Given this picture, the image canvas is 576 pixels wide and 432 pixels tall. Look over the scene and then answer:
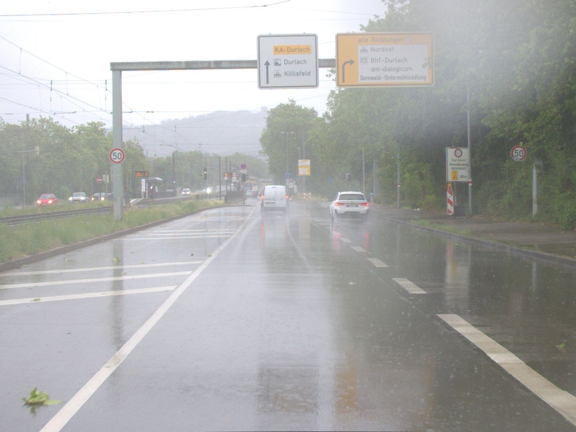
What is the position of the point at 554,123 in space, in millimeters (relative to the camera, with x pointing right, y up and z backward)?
(9977, 3430, -46062)

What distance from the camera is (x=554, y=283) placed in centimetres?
4601

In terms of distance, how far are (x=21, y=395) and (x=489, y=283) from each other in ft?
125

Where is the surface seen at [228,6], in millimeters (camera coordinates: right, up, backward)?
(-2209, 7691, -45525)

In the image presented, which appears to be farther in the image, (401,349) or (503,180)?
(503,180)

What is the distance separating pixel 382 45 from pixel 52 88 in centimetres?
1232

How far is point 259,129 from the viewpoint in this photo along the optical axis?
46042 mm

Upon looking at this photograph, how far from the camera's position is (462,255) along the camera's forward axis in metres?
56.3

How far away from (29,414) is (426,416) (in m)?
38.8

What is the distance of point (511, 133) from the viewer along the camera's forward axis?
52825 millimetres

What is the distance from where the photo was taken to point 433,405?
46049mm

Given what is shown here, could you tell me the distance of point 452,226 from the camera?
43262 mm

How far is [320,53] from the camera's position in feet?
150

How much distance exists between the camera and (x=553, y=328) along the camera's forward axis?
45925mm

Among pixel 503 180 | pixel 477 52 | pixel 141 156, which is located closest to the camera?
pixel 477 52

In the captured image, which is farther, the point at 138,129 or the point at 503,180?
the point at 503,180

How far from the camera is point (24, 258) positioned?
75.2 feet

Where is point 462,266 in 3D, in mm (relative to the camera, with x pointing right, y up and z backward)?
(8022, -2322, -56779)

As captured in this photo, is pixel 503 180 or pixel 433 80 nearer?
pixel 433 80

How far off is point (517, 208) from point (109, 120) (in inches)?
681

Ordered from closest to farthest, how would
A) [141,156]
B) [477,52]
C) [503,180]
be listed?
[477,52]
[141,156]
[503,180]

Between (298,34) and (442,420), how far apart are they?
1525 cm

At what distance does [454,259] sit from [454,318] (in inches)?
106
